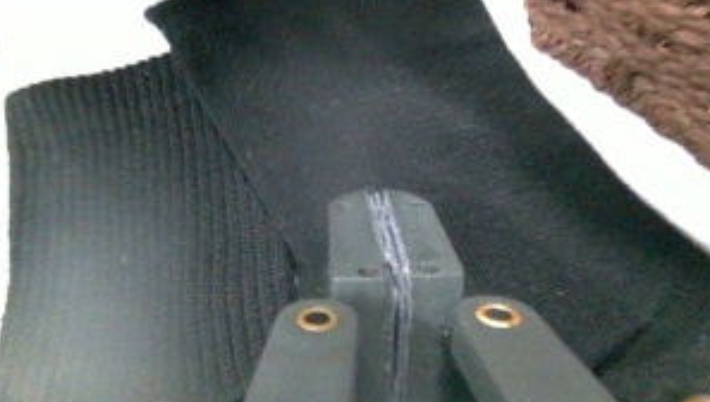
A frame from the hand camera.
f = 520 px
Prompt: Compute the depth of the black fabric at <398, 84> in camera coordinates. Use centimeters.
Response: 12.6

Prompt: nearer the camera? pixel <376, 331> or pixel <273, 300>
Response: pixel <376, 331>

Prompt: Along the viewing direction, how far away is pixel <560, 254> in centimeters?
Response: 9.8

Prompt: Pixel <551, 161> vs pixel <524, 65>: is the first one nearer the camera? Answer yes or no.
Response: yes

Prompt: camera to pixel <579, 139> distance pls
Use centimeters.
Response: 11.9

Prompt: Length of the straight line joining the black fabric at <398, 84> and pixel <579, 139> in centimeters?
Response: 4.3

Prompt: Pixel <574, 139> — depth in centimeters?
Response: 11.6

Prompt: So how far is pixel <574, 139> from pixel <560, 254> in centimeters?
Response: 3.1

